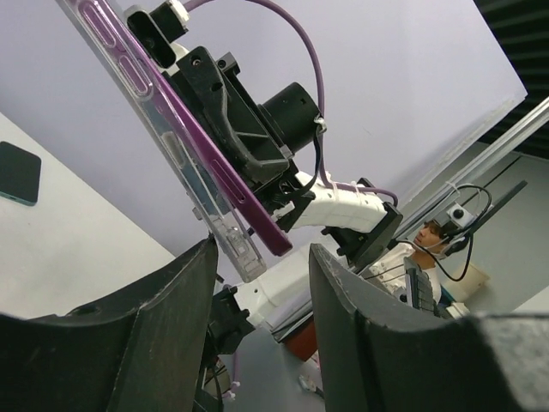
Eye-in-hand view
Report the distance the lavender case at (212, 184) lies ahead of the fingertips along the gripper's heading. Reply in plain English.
The lavender case: 7 mm.
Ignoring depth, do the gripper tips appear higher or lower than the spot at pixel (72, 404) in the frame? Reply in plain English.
In the frame, the gripper tips appear higher than the spot at pixel (72, 404).
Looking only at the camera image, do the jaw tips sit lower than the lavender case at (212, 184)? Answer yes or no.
Yes.
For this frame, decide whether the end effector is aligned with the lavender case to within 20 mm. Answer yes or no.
No
